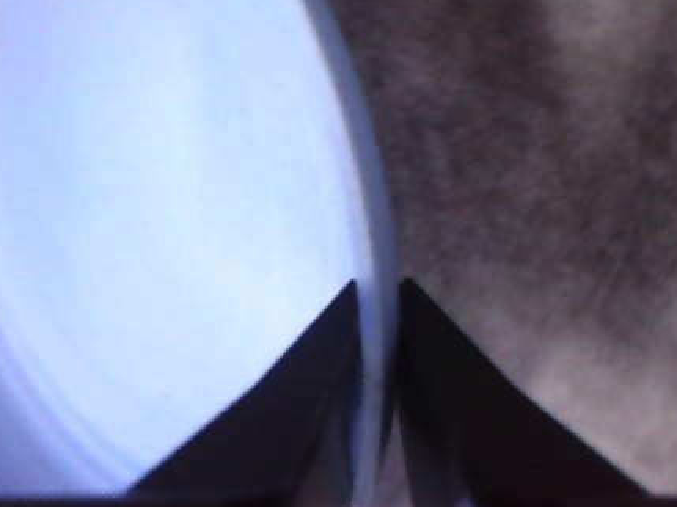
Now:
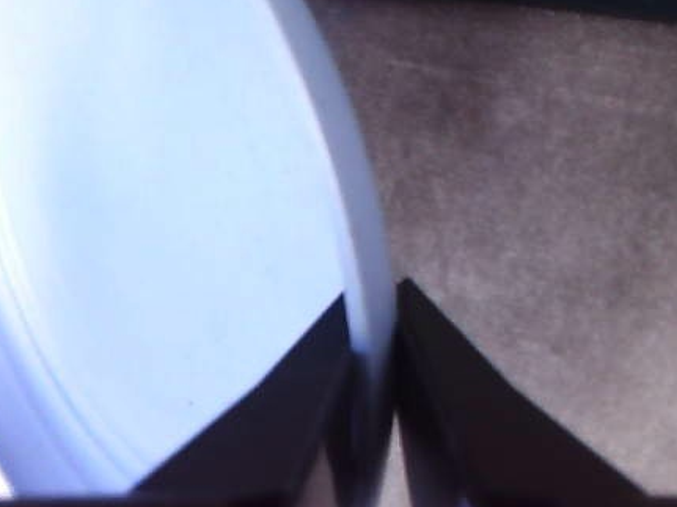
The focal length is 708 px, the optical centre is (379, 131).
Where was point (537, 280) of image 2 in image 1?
[618, 345]
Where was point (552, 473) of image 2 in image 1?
on the gripper
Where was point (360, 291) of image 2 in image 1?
moved
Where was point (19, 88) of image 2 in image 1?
out of view
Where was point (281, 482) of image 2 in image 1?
on the gripper
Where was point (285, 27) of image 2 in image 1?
moved
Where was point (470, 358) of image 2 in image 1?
on the gripper
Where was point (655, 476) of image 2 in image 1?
out of view
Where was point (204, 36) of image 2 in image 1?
out of view
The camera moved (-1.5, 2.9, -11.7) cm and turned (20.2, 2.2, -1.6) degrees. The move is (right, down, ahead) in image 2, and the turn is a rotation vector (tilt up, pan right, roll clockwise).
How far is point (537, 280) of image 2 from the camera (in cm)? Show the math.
Match in image 1: (618, 345)
Lens distortion: small
Corrected for the turn = (618, 345) rotated by (-20.2, -2.2, 1.6) degrees = (621, 667)
Parallax in y = 667 - 280 = 387 px
Pixels from centre = 667 - 131 = 536 px
Depth = (focal length * move down - pixels from centre * move ahead) / parallax = (708 * 2.9 - 536 * (-11.7)) / 387 = (2053.2 - (-6271.2)) / 387 = 8324.4 / 387 = 21.5 cm
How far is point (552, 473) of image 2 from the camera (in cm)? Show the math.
Match in image 1: it moves with the camera, so can't triangulate
Depth by eye ~ 6.8 cm
